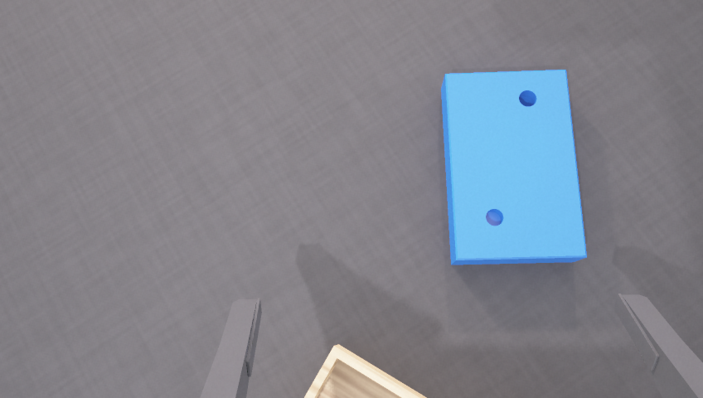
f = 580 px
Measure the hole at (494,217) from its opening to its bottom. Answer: 0.4 cm
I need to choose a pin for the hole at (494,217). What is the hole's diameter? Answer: 0.5 cm
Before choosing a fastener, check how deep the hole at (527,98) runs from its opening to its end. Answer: 0.8 cm
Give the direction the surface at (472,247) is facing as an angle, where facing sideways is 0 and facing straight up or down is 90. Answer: 90 deg
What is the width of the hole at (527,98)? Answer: 0.6 cm
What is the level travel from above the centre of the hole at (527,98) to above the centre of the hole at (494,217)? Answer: 4.2 cm
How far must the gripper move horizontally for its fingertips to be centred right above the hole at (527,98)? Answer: 7.5 cm
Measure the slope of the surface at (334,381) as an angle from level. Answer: 0 deg
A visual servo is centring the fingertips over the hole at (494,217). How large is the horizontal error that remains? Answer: 3.4 cm
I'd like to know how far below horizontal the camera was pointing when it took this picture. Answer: 77 deg
